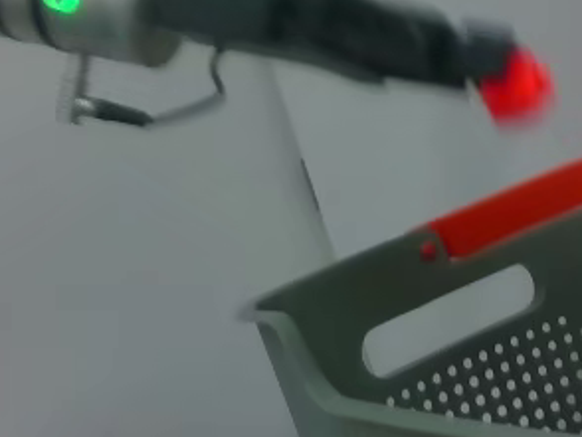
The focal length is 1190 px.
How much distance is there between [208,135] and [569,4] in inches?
14.14

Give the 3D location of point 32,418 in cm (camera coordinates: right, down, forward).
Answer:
(-19.7, 15.3, 90.8)

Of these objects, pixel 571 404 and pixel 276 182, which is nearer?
pixel 571 404

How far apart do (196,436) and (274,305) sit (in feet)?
1.357

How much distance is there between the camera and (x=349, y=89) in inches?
35.21

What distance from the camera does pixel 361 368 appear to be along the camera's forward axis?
594mm

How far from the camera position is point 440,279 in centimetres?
61.8

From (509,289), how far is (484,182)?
0.291 feet

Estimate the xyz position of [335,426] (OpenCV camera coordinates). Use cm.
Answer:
(1.8, 8.6, 49.2)

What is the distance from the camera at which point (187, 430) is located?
94.9cm

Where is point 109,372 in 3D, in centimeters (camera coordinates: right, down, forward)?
(-14.2, 12.1, 93.0)

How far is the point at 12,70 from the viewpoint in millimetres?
909

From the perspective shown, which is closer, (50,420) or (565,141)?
(565,141)

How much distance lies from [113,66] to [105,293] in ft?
0.583

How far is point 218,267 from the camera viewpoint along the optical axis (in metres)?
0.963

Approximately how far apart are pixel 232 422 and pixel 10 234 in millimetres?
232

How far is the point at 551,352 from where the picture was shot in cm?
64.1

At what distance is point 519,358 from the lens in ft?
2.083

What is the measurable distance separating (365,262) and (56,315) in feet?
1.271

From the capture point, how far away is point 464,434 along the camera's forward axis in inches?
15.43

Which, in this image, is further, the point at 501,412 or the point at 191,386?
the point at 191,386
